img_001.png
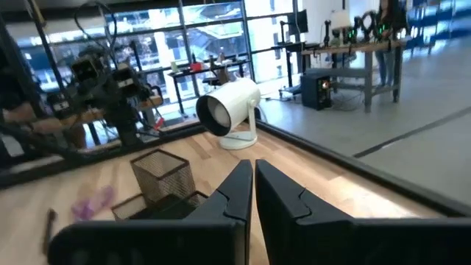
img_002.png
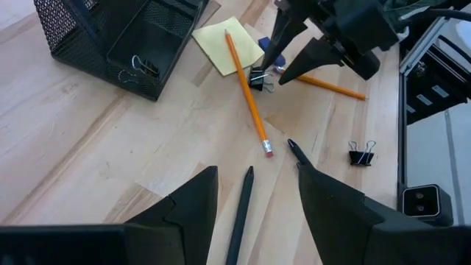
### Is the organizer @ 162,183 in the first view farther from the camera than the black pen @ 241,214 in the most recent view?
Yes

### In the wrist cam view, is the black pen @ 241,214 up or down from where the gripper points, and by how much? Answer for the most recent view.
Down by 9.8 centimeters

